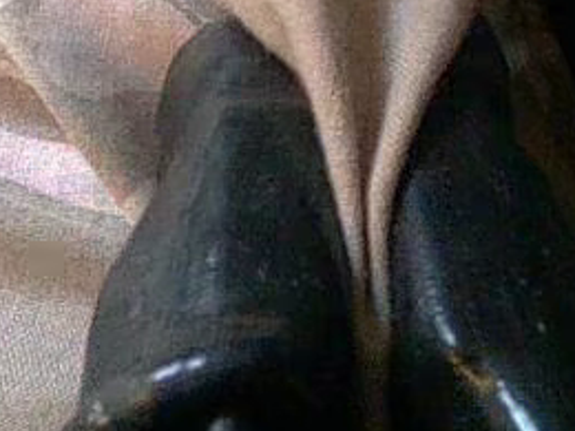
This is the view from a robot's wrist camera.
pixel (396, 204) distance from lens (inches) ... 2.4
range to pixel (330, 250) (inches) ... 2.3
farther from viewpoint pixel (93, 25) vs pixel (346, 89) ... pixel (93, 25)
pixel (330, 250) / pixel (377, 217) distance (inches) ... 0.2
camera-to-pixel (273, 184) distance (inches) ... 2.4
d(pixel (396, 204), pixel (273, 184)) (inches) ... 0.3
